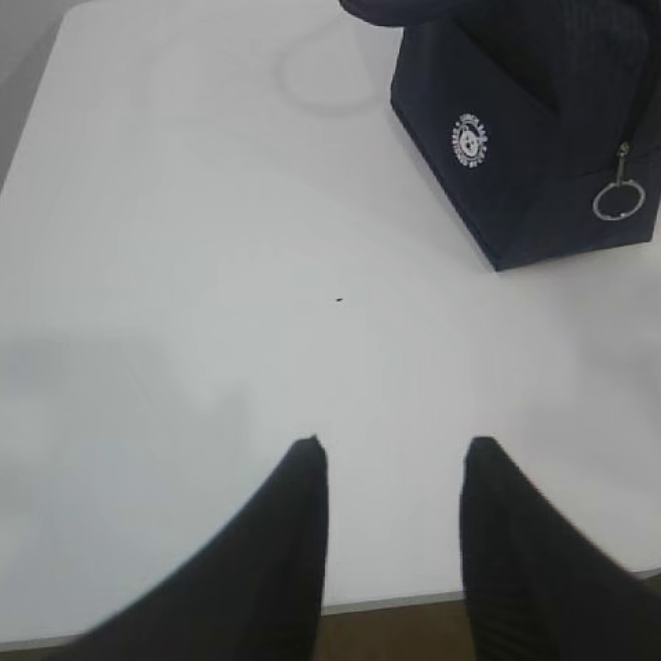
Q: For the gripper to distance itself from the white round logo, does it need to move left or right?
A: left
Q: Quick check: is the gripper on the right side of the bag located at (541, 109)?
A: no
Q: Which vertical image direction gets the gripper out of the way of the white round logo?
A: down
